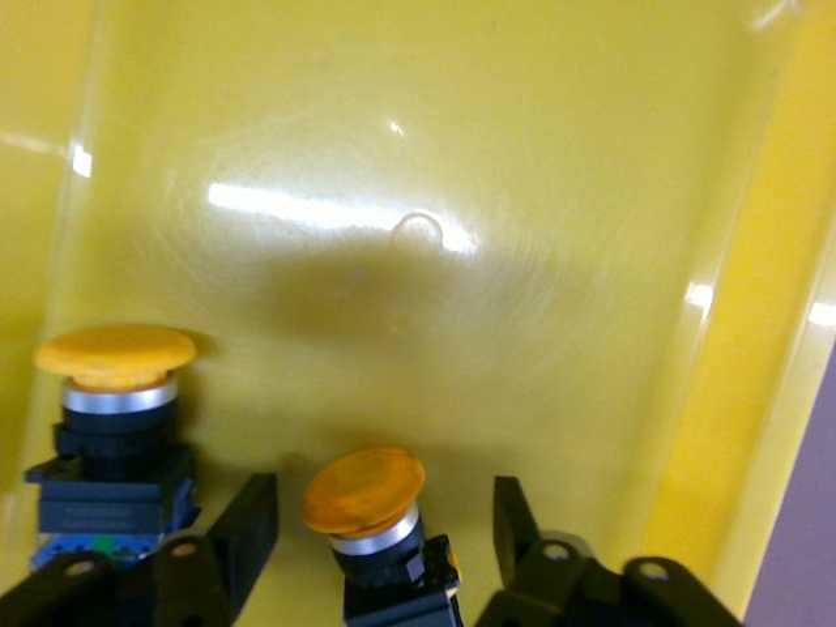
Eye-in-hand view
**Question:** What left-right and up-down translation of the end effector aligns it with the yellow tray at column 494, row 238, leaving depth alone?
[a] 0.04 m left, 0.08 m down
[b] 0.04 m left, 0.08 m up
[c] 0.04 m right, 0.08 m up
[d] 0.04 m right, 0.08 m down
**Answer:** c

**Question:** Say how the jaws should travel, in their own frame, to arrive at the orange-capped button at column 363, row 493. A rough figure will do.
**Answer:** 0.01 m left, 0.01 m up, 0.01 m back

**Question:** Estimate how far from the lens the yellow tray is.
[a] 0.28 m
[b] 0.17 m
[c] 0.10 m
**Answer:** b

